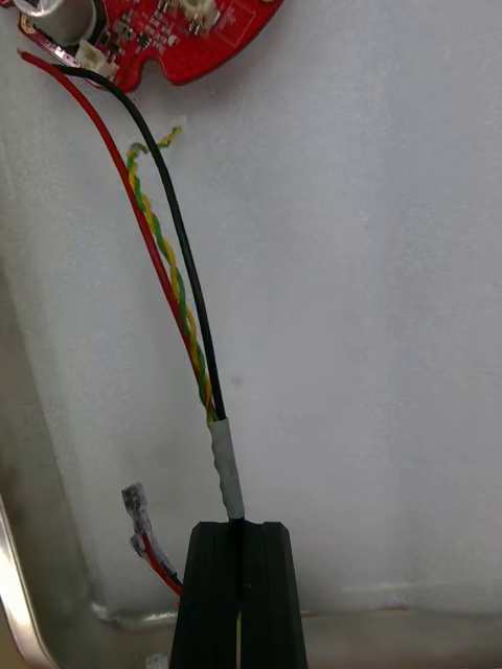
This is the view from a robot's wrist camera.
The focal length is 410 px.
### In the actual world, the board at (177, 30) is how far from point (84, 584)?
roughly 20.0 cm

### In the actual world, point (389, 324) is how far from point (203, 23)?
roughly 10.7 cm

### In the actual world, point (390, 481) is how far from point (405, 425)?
roughly 2.4 cm

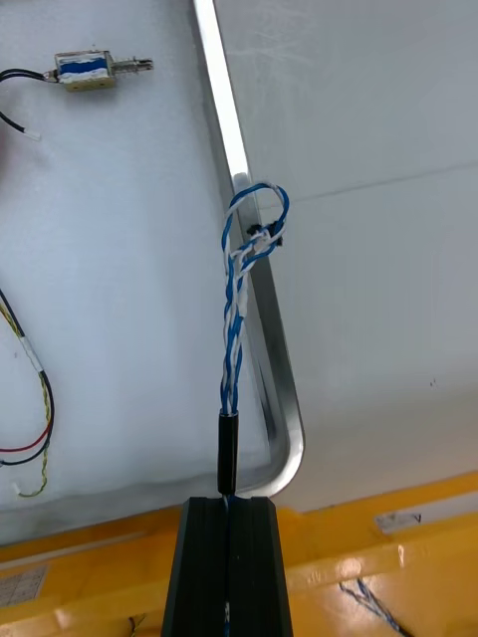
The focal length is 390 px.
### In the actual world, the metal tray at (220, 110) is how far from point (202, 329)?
roughly 12.9 cm

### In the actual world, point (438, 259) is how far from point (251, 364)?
roughly 14.4 cm

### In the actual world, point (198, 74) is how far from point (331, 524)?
roughly 29.5 cm

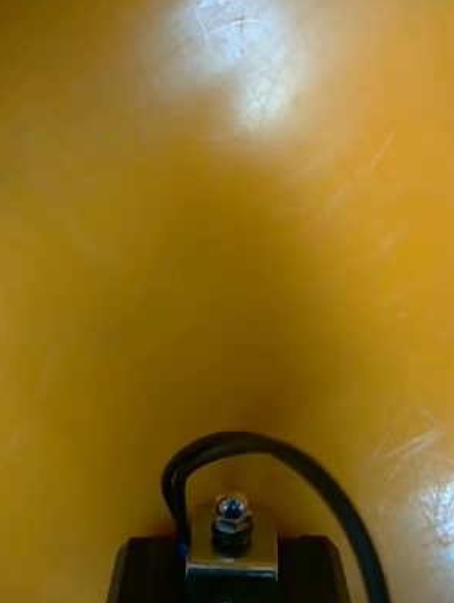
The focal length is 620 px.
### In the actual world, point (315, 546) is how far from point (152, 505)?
roughly 2.7 cm

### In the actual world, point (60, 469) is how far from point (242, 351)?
roughly 3.6 cm

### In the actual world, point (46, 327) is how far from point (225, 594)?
roughly 4.9 cm

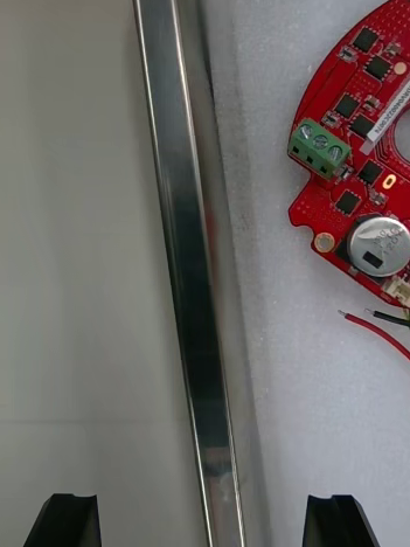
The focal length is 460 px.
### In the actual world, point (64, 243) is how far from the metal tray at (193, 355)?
roughly 6.5 cm

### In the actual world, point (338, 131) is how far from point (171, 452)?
roughly 12.3 cm

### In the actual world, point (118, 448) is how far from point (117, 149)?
roughly 10.7 cm

